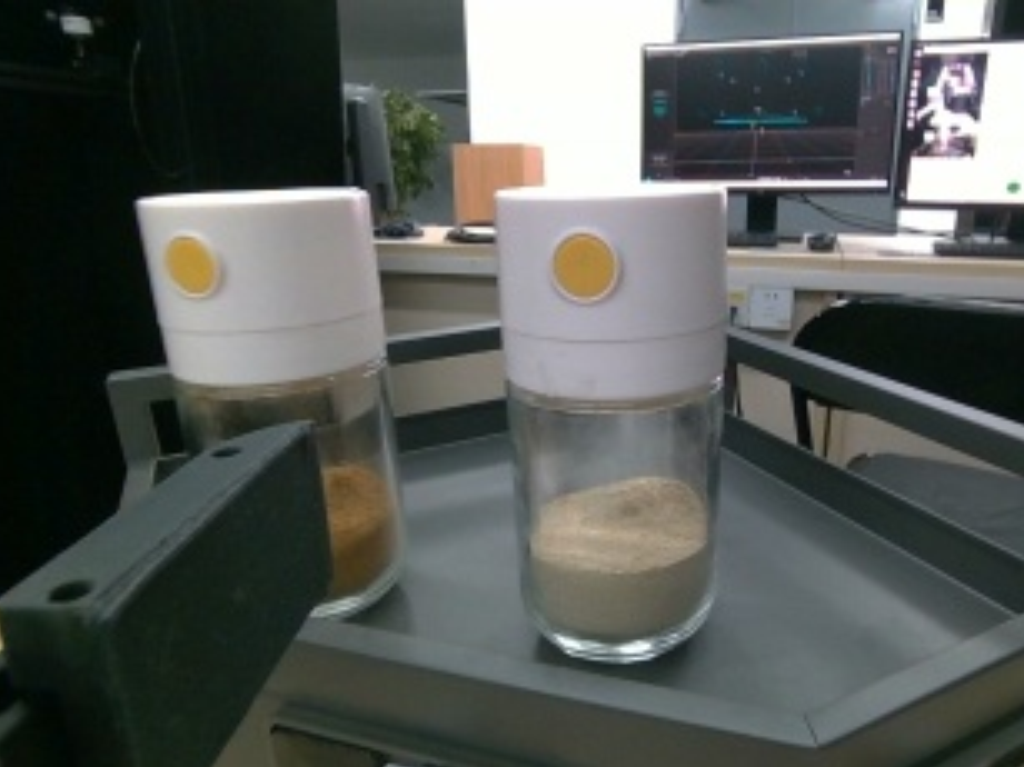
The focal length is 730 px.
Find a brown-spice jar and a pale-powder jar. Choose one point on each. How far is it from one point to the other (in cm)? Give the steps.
Brown-spice jar: at (278, 391), depth ~ 20.7 cm
Pale-powder jar: at (615, 418), depth ~ 19.3 cm
Difference across the image ~ 9.7 cm
Depth difference = 20.7 - 19.3 = 1.4 cm
Total distance = sqrt(difference across the image**2 + depth difference**2) = sqrt(9.7**2 + 1.4**2) = 9.8 cm
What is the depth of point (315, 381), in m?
0.21
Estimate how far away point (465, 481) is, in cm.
34.1
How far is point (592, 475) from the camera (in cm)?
20.1
